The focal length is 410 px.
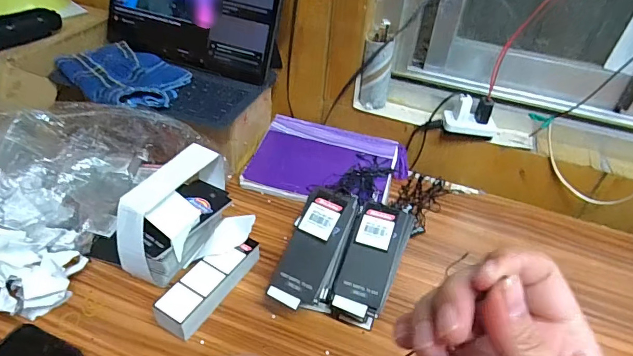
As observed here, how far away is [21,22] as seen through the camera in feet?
1.872

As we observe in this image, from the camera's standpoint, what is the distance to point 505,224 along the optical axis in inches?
22.34

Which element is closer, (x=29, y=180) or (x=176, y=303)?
(x=176, y=303)

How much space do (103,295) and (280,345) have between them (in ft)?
0.651

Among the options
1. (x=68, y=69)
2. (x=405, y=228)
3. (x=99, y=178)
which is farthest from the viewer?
(x=68, y=69)

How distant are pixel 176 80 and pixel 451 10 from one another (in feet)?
1.295

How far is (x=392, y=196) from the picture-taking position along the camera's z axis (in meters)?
0.588

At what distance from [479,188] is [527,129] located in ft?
0.359

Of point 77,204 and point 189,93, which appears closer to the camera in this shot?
point 77,204

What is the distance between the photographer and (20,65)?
1.728 feet

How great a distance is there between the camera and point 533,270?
16.5cm

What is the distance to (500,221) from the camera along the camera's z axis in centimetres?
57.2

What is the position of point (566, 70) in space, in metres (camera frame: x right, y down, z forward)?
(0.351, -0.151, 0.580)

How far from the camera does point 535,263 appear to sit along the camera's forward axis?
164 millimetres

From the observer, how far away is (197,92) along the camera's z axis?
0.562 m

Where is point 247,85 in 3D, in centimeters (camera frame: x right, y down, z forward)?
(-9.8, -13.2, 59.1)

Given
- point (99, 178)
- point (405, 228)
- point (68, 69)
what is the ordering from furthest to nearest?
point (68, 69) → point (99, 178) → point (405, 228)

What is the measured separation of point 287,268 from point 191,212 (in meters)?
0.116

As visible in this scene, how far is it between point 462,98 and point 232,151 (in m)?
0.328

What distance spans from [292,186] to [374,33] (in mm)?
249

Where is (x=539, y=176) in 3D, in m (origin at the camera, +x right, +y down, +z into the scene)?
(0.320, -0.003, 0.593)

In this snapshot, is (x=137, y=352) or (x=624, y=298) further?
(x=624, y=298)

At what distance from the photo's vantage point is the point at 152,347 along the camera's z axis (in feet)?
1.326
